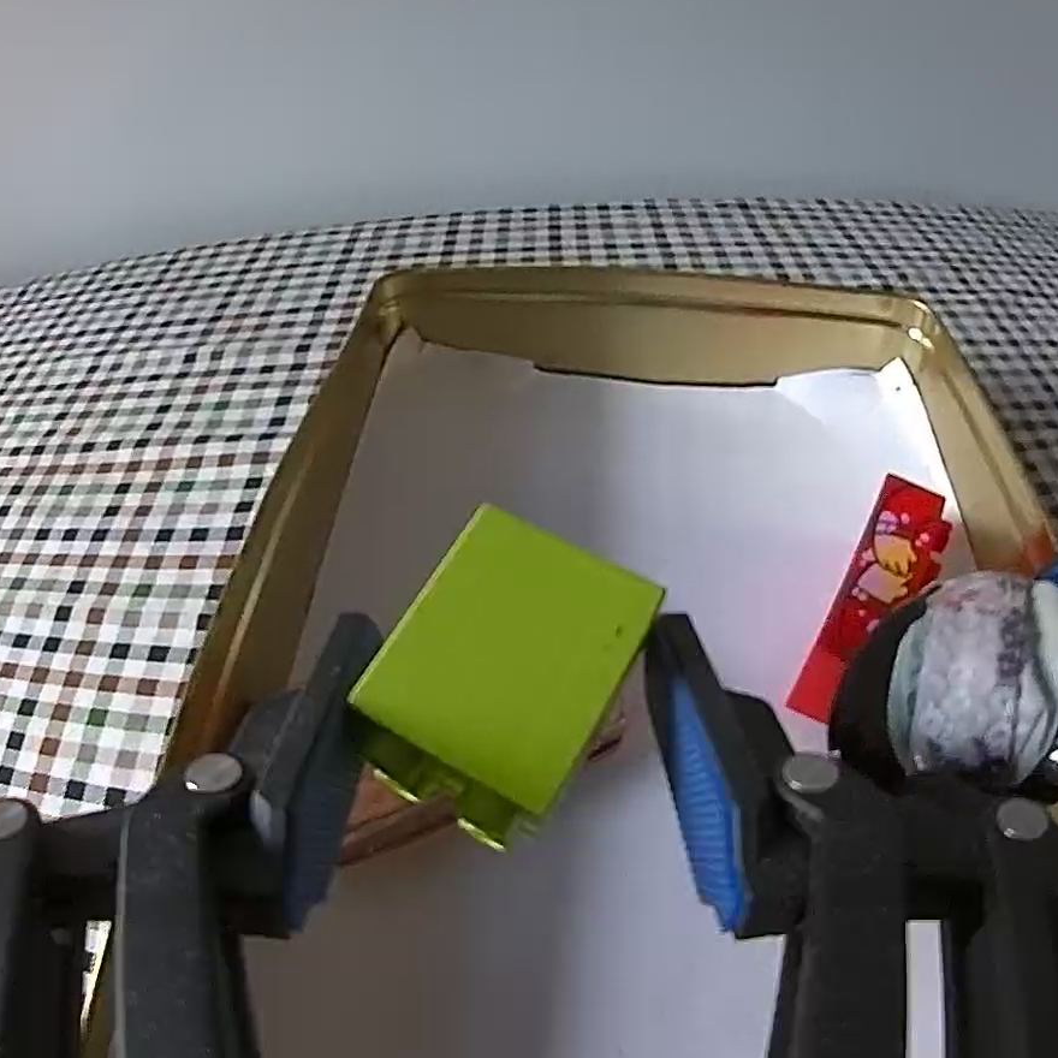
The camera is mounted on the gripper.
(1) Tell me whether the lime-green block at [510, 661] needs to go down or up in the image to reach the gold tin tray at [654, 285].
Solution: Up
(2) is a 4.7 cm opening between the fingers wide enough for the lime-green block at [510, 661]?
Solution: Yes
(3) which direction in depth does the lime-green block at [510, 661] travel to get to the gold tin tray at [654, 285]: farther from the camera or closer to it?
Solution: Farther
